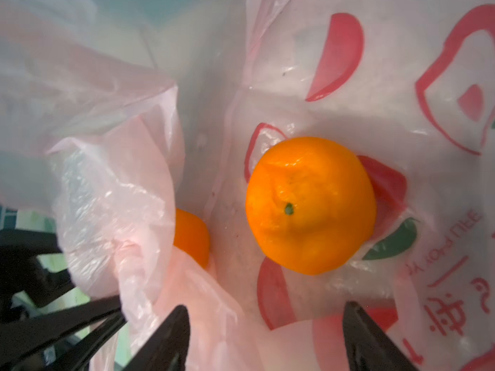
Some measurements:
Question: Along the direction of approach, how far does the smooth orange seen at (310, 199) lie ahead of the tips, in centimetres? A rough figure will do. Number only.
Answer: 4

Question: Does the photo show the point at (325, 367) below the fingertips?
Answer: yes

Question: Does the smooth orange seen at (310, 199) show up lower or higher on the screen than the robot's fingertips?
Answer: higher

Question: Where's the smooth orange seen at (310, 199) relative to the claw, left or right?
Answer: right

